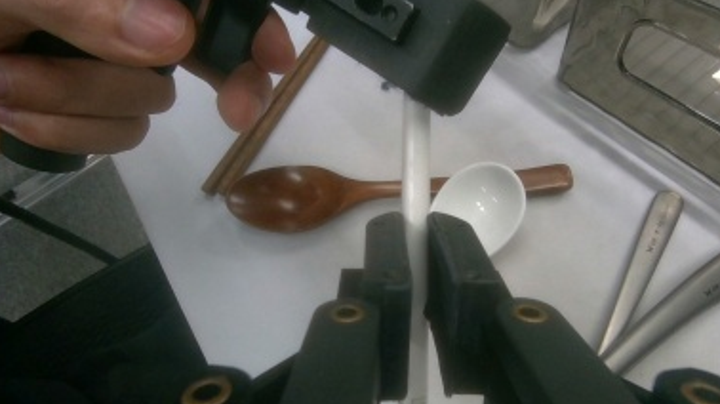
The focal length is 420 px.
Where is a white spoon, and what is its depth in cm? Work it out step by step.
Position in the image: (480, 195)
Edge pixels: (453, 176), (517, 226)
Size in pixels = sqrt((517 - 453)**2 + (226 - 176)**2) = 81 px
Actual size ~ 4.0 cm
Depth = focal length * actual size / size in pixels = 420 * 4.0 / 81 = 20.7 cm
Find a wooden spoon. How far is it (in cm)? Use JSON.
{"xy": [284, 199], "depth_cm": 21.7}
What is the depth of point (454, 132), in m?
0.242
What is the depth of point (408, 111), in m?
0.088
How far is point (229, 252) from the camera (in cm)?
22.9
